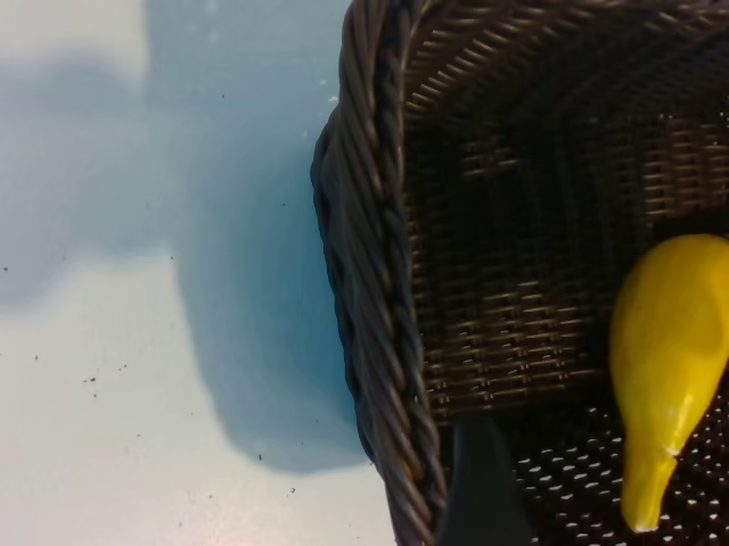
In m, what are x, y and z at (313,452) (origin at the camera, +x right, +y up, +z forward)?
(-0.015, -0.052, 0.159)

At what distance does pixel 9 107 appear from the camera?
0.435 ft

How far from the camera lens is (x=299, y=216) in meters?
0.161

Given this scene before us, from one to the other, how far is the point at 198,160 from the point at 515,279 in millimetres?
91

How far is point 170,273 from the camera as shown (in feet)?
0.476

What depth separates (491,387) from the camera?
0.163m

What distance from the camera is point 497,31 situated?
0.423 feet

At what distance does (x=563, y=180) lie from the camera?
0.172m

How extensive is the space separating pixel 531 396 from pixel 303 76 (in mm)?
110

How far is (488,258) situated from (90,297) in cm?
10.2

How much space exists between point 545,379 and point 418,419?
72mm

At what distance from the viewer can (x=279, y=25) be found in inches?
6.37

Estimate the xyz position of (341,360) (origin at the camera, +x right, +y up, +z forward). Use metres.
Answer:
(-0.008, -0.028, 0.164)

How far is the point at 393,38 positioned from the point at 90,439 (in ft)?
0.361

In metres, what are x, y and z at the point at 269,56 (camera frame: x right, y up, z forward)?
(-0.028, 0.054, 0.160)

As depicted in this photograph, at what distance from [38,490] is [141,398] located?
0.028 metres

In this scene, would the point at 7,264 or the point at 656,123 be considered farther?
the point at 656,123

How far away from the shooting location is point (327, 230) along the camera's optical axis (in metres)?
0.155

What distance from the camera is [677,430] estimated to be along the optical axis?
0.138m
